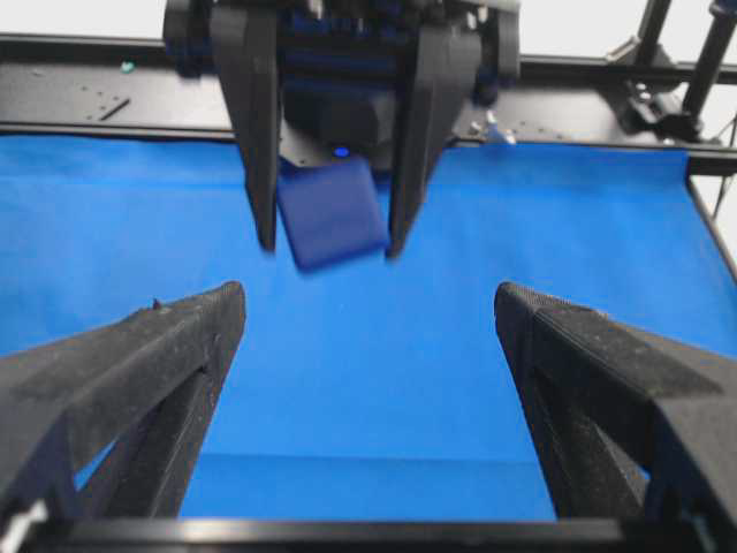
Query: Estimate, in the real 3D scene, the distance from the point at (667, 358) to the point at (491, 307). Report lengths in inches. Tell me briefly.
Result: Roughly 18.0 inches in a straight line.
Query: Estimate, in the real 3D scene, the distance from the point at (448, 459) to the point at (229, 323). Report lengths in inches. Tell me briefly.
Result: Roughly 13.4 inches in a straight line.
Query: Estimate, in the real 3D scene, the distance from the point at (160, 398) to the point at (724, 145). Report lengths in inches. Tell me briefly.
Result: Roughly 28.4 inches in a straight line.
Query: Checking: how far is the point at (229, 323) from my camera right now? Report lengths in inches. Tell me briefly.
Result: I'd say 6.1 inches.
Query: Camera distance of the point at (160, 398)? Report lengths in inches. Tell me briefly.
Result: I'd estimate 4.8 inches.
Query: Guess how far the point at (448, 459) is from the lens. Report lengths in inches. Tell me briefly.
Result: It's 18.4 inches away.
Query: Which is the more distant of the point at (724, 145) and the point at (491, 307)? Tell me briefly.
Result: The point at (724, 145) is the farther one.
